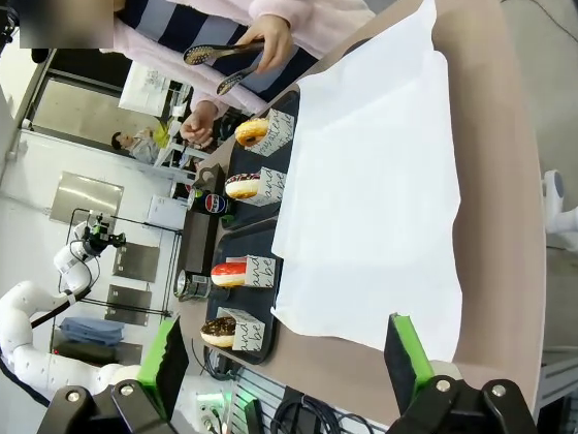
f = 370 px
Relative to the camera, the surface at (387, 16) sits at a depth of 53.0 cm.
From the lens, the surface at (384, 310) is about 38.5 cm away.
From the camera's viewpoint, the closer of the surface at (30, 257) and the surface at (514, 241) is the surface at (514, 241).
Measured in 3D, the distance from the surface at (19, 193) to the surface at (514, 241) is 542.8 cm.
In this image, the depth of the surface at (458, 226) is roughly 35.1 cm.
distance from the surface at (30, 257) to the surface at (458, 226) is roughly 505.0 cm
